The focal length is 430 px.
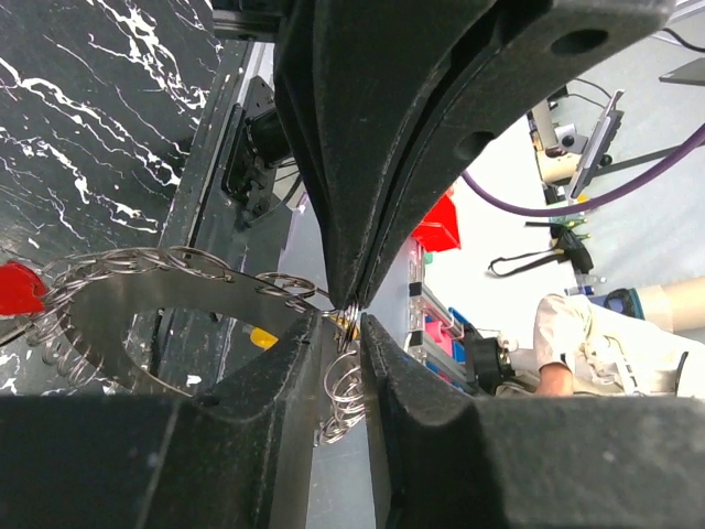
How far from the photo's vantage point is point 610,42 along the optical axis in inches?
2.55

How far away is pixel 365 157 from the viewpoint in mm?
94

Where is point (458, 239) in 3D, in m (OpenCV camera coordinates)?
(0.263, -0.065, 0.993)

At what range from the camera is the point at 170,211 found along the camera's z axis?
41.2 cm

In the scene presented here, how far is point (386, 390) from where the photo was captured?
3.15 inches

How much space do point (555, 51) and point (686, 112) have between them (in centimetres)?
365.1

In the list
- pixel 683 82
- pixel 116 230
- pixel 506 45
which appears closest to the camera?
pixel 506 45

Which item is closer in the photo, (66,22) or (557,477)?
(557,477)

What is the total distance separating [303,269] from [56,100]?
1.073ft

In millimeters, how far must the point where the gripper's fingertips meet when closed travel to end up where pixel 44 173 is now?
293

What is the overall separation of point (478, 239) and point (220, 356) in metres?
2.38

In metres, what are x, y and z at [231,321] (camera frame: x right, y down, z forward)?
(-0.117, 0.055, 0.448)

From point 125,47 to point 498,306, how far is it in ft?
7.77

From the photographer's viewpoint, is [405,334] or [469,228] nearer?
[405,334]

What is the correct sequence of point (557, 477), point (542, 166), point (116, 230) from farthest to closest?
point (542, 166) → point (116, 230) → point (557, 477)

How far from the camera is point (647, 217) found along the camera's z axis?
8.090 feet

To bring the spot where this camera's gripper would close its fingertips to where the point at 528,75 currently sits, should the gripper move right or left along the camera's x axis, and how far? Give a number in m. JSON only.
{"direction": "right", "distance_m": 0.033}

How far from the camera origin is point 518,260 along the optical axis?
250.2 centimetres

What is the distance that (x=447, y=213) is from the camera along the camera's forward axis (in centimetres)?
102.0

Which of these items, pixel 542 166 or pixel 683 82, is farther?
pixel 542 166

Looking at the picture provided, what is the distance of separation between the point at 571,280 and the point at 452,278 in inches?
25.55

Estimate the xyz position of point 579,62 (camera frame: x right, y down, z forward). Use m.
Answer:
(0.039, -0.034, 0.070)

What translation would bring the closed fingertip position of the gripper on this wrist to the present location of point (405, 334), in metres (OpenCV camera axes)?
(0.120, 0.109, 0.682)

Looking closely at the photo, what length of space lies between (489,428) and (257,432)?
0.083 ft

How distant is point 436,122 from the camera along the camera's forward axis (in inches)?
3.43

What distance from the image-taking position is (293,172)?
0.61 m

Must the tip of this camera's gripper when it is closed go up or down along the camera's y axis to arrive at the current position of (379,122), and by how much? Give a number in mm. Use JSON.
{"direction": "up", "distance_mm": 46}
